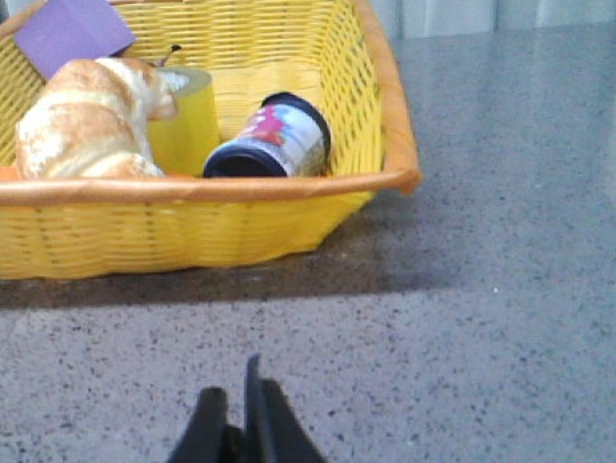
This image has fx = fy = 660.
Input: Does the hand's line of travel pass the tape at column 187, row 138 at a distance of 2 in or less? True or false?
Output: True.
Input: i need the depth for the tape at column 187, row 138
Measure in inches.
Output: Around 15.1 in.
